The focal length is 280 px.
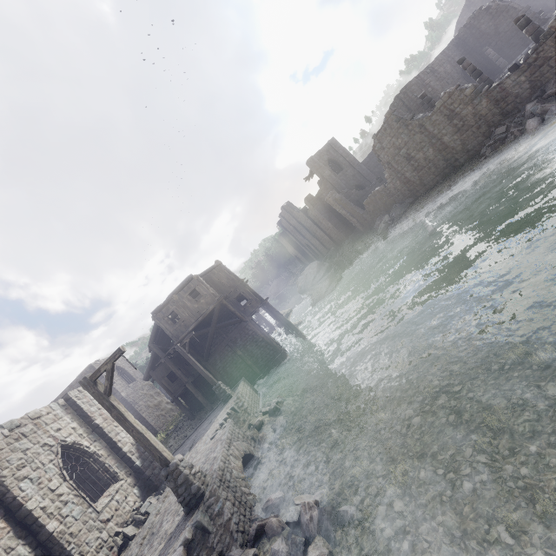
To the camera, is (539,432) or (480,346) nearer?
(539,432)

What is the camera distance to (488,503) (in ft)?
13.6

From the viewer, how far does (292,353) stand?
2289cm

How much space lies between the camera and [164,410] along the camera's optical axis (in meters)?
33.0

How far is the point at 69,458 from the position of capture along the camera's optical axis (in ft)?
41.7

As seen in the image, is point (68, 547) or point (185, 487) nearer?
point (185, 487)

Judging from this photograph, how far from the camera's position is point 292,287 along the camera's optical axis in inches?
2955

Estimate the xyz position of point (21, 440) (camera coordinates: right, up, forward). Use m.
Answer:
(-10.14, -6.44, 10.98)

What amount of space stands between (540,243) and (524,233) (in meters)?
1.39

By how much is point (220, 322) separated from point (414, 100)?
1220 inches

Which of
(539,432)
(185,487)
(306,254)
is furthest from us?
(306,254)

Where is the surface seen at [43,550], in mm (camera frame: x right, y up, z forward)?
(-7489, -8679, 8859)

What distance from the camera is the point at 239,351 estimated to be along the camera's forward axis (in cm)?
2369

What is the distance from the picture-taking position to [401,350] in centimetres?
978

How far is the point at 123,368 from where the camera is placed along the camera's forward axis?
33.5 metres

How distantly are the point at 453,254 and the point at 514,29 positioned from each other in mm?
32759

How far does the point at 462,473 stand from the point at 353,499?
247cm

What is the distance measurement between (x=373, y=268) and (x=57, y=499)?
22854 mm

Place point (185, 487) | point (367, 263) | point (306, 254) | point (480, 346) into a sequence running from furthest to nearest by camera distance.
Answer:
point (306, 254)
point (367, 263)
point (185, 487)
point (480, 346)

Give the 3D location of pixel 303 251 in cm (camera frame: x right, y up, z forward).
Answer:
(620, 641, 6725)

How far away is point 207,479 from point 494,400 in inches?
309

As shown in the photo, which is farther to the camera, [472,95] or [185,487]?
[472,95]

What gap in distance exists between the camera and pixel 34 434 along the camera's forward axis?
456 inches
